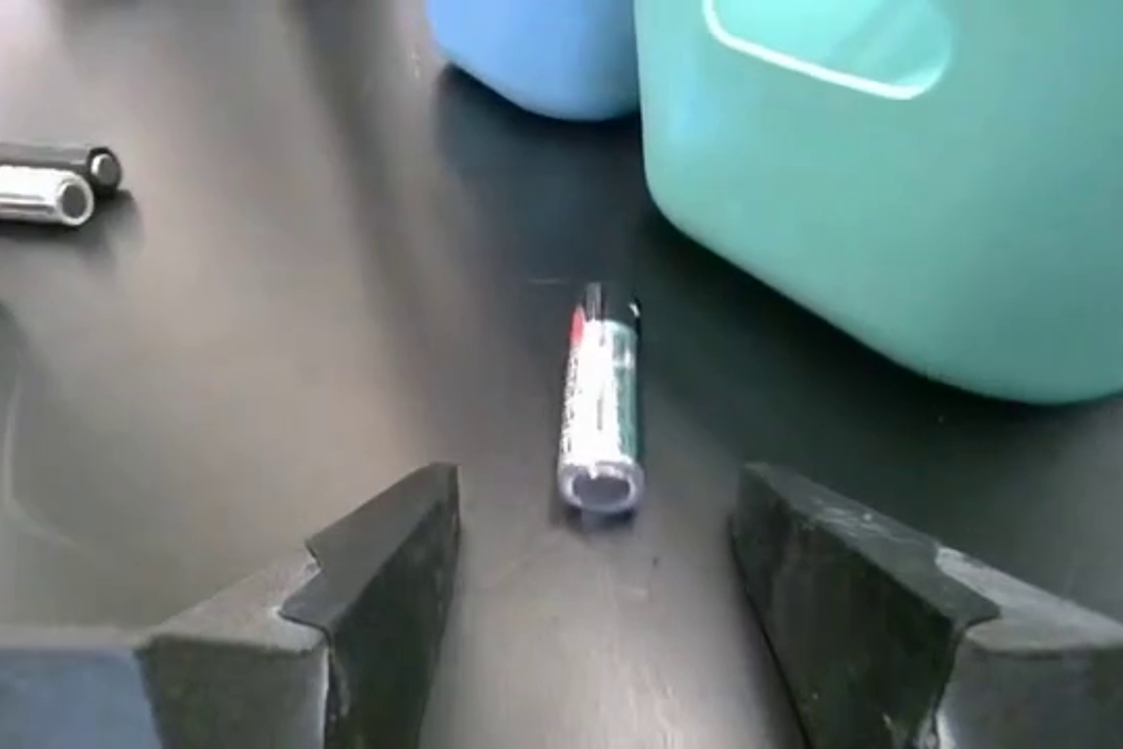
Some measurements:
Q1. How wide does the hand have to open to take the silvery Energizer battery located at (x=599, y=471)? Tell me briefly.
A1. Around 0.4 inches, I'd say.

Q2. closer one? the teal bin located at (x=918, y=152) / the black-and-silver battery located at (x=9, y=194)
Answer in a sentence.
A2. The nearer one is the teal bin.

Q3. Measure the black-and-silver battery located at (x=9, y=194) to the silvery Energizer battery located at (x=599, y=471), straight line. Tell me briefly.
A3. roughly 5.6 inches

